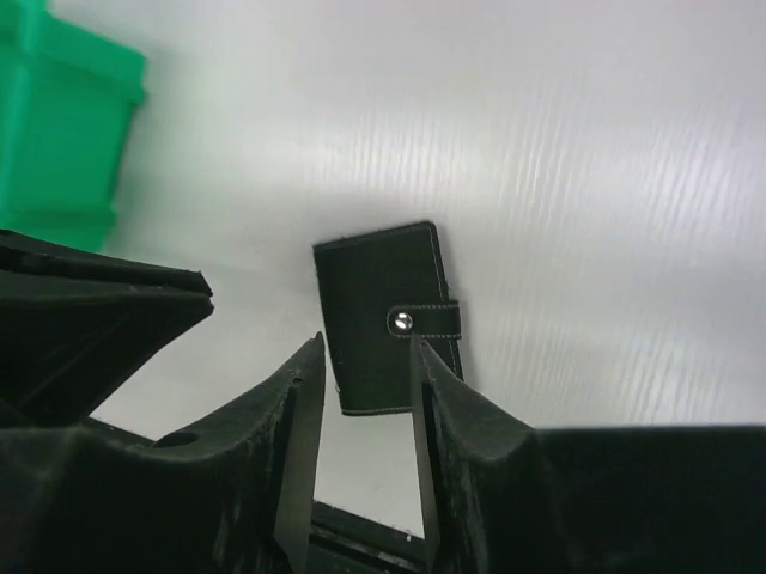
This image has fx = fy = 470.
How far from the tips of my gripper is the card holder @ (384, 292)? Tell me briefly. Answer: approx 11.7 cm
